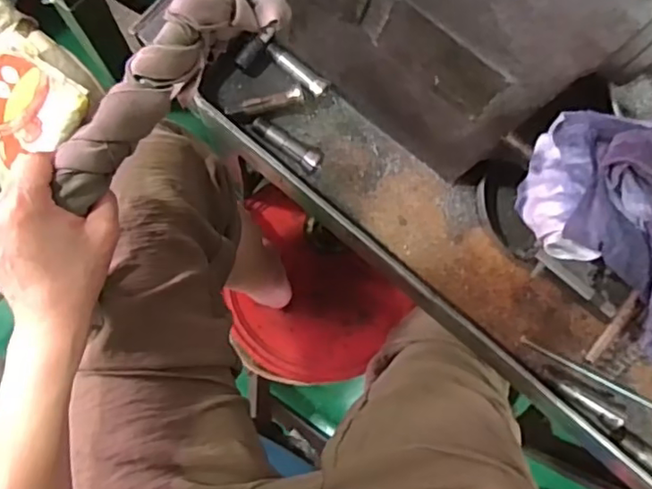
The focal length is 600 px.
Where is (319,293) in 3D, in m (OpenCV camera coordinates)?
(-0.012, 0.074, 0.918)

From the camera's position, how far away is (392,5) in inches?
17.19

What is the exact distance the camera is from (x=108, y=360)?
0.40m

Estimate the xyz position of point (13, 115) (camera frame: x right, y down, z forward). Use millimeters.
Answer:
(-314, -130, 565)

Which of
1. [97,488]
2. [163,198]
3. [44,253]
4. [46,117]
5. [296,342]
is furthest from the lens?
[296,342]

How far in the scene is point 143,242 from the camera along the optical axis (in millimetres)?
434

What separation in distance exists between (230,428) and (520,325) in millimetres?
295

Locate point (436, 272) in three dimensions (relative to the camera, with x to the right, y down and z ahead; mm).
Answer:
(103, 27, 589)

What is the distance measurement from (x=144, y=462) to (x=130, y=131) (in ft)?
0.72

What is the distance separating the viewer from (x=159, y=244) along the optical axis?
0.44m

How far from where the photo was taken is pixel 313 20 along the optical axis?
523mm

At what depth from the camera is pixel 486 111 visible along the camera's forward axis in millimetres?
466

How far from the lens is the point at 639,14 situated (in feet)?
1.12

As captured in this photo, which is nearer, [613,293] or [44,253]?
[44,253]

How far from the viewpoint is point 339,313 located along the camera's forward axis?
88.6 centimetres

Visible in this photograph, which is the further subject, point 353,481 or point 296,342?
point 296,342

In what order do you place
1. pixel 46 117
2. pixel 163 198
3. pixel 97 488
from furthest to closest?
pixel 46 117, pixel 163 198, pixel 97 488

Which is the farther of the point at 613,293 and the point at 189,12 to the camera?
the point at 613,293

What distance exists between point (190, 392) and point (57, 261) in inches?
5.80

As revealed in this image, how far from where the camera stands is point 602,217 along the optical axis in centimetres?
36.4

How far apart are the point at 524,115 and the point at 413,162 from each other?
0.532ft

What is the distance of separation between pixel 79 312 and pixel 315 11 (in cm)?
32.4

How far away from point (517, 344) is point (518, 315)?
0.03 m
